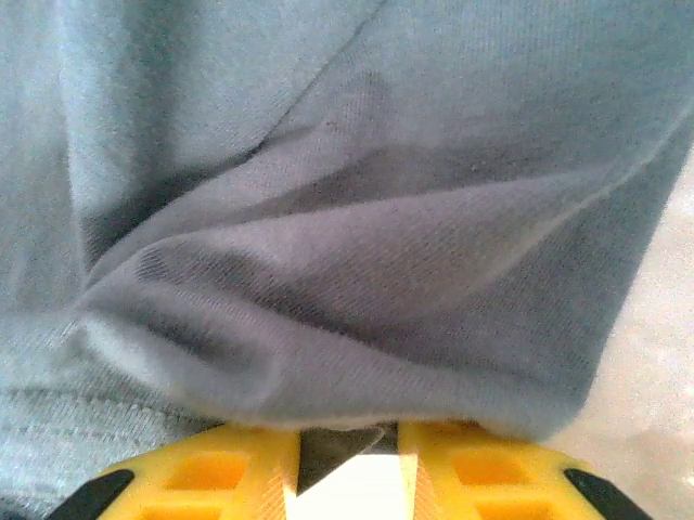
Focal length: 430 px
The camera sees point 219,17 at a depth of 3.2 inches.
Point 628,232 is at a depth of 3.0 inches.
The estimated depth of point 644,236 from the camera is 2.9 inches.
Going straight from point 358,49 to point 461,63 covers 0.8 inches.
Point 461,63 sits 3.1 inches from the camera.
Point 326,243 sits 2.8 inches from the camera.
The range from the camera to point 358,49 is 3.2 inches.
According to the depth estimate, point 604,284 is 3.0 inches from the camera.
